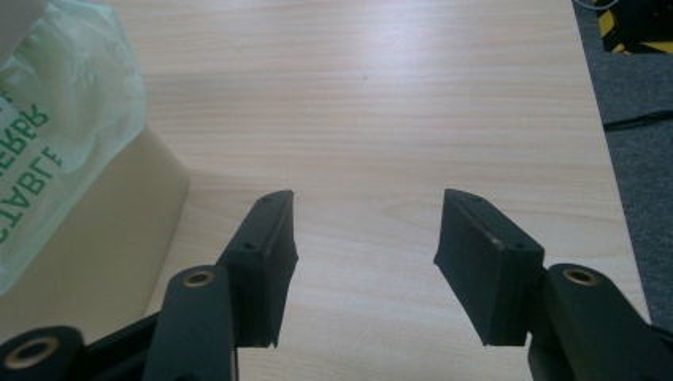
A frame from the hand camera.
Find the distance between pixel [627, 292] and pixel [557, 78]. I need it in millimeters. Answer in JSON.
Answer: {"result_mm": 147}
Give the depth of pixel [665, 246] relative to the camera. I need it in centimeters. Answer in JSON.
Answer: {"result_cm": 73.7}
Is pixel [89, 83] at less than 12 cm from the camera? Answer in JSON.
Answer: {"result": false}
